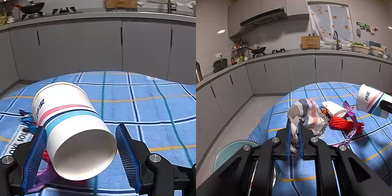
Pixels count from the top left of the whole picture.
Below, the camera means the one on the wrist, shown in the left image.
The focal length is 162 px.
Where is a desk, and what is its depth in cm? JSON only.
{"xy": [185, 125], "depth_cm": 27.6}
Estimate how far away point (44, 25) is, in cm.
148.8
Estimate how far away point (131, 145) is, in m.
0.087
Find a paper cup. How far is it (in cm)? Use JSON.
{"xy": [73, 128], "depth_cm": 10.5}
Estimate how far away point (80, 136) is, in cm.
10.3
